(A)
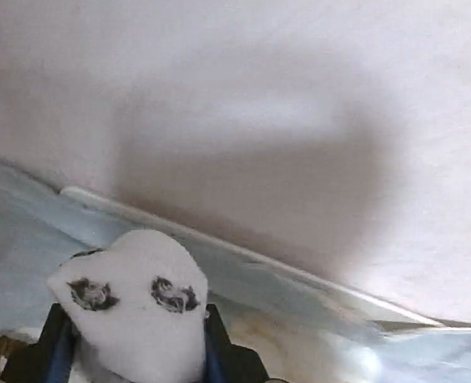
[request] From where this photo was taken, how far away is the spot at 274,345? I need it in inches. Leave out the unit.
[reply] 6.6
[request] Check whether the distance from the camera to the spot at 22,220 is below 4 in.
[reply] no
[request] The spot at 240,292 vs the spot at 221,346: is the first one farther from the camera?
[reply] yes
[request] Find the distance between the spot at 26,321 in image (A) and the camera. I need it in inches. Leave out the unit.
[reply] 6.3
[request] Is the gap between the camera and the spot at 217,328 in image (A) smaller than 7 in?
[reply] yes
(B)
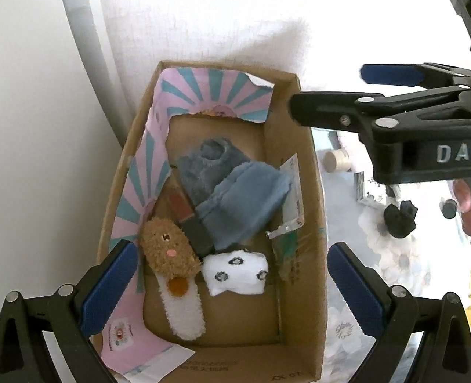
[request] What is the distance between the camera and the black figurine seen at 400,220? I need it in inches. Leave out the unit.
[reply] 11.5
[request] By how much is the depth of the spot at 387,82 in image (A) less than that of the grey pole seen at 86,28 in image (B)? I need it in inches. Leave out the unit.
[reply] 1.6
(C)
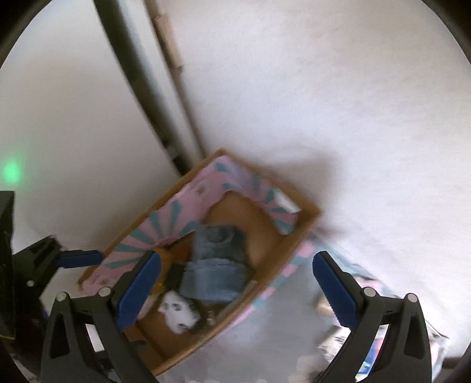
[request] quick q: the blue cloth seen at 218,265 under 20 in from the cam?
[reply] yes
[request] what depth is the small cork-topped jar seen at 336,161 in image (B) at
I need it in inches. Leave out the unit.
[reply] 12.6
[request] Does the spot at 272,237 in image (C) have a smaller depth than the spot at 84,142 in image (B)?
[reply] no
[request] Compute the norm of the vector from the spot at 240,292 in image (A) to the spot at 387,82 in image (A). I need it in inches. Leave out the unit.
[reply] 4.6
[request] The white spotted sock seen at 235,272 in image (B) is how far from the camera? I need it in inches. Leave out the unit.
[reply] 8.7
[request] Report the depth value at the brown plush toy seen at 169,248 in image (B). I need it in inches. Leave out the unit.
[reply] 8.5
